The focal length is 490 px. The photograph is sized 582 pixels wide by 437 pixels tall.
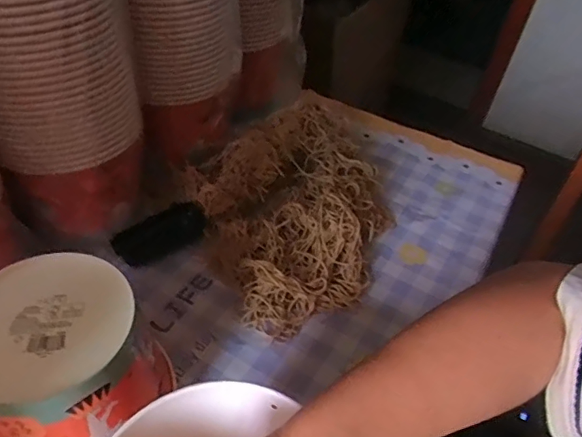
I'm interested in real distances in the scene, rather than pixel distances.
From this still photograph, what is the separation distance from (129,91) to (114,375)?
286 millimetres

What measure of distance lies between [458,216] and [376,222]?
158 millimetres

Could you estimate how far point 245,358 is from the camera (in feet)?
1.658

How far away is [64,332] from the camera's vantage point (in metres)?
0.364

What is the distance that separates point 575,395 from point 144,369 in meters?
0.304

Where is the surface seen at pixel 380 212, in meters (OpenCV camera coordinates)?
(0.121, -0.008, 0.655)

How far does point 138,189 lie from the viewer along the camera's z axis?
60.9cm

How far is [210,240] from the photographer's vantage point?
596mm

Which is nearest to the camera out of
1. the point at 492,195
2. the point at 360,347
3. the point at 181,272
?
the point at 360,347

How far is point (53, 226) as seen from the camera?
547mm

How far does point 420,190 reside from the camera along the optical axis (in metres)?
0.740

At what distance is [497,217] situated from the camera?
0.725 meters

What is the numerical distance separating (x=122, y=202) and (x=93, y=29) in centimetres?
22.0

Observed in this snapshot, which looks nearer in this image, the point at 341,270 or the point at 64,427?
the point at 64,427

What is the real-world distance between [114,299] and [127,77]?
0.758 feet

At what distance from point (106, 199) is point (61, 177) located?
0.064 metres

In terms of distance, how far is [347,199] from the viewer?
609 millimetres

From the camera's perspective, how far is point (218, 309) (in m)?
0.547

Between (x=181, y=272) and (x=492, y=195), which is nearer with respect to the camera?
(x=181, y=272)

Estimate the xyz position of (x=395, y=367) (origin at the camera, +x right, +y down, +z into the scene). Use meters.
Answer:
(0.061, 0.086, 0.282)

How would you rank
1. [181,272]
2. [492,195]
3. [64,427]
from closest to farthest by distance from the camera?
[64,427] < [181,272] < [492,195]

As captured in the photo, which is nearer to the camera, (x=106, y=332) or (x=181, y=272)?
(x=106, y=332)

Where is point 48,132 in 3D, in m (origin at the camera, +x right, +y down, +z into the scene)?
(-0.230, -0.081, 0.460)
